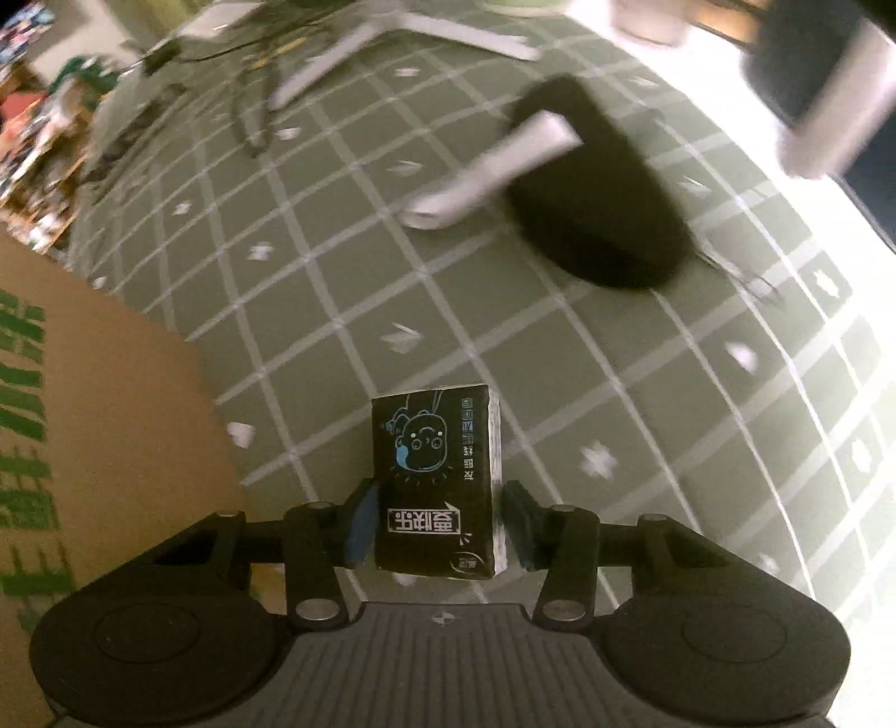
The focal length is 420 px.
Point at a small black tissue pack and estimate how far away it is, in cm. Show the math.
Pixel: (437, 482)
Edges: (434, 389), (439, 577)
Span in the image = sqrt((439 - 434)^2 + (577 - 389)^2) = 188 px
True span: about 6.1 cm
Distance = focal length * true span / span in the image = 420 * 6.1 / 188 = 13.6 cm
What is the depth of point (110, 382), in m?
0.13
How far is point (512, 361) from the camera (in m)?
0.19
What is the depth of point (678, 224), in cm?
15.0
